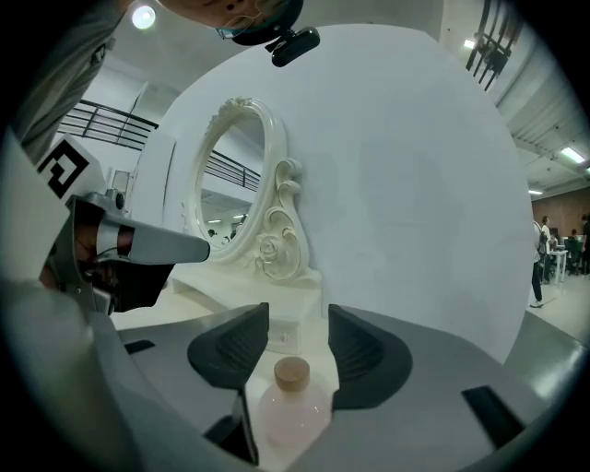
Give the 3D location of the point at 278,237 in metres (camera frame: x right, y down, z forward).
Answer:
(-0.046, 0.003, 0.343)

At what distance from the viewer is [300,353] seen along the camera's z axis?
207mm

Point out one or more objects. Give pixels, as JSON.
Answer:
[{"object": "bottle", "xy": [292, 406]}]

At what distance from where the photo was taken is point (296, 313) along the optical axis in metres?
0.207

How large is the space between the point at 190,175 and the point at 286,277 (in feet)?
2.216

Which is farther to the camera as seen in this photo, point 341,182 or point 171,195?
point 171,195

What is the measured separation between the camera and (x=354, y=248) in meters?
0.300

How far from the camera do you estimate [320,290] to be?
31.4cm

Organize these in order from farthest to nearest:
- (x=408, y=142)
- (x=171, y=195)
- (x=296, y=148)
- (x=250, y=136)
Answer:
1. (x=171, y=195)
2. (x=250, y=136)
3. (x=296, y=148)
4. (x=408, y=142)

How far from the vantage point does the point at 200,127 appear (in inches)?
24.94

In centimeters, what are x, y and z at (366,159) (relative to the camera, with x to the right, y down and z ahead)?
(16.4, -18.4, 28.8)

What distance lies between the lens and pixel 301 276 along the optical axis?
31.3cm

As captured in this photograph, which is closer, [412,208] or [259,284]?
[412,208]

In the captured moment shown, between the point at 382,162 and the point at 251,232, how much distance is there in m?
0.372

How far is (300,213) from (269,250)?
12.3 cm

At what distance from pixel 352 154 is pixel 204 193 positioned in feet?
2.111

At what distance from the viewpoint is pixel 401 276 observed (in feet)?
0.836

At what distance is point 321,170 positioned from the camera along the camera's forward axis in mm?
334
